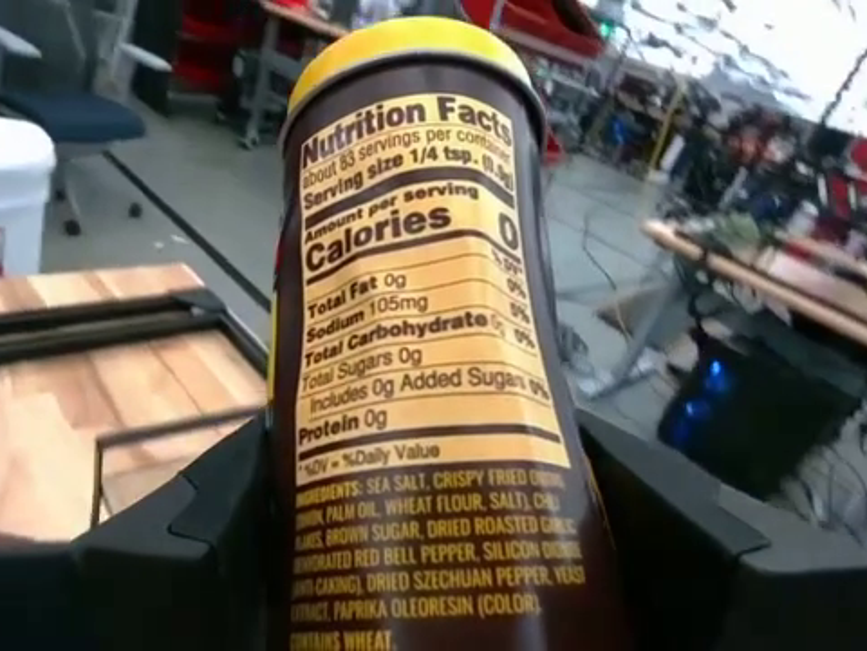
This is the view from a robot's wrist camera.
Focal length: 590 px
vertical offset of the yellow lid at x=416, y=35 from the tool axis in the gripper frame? 0.068 m up
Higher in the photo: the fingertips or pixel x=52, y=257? pixel x=52, y=257
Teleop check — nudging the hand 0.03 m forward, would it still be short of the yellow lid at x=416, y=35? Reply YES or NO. NO
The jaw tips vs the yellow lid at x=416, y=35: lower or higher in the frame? lower
